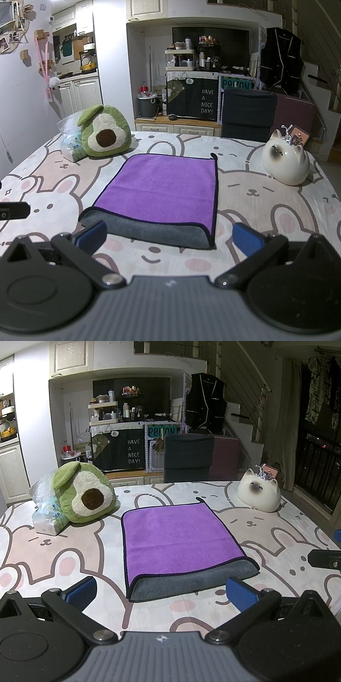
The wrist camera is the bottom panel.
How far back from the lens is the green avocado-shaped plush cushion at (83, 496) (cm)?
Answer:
roughly 51.9 centimetres
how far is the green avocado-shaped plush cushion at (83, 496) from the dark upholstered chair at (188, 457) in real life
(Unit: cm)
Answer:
roughly 102.0 centimetres
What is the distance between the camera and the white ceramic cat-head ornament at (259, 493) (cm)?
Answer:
roughly 64.2 centimetres
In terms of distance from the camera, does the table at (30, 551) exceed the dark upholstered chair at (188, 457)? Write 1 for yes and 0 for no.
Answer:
0
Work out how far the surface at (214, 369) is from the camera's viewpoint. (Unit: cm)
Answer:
roughly 176.0 centimetres
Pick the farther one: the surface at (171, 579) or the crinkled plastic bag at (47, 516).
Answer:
the crinkled plastic bag at (47, 516)
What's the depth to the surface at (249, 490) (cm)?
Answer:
roughly 66.5 centimetres
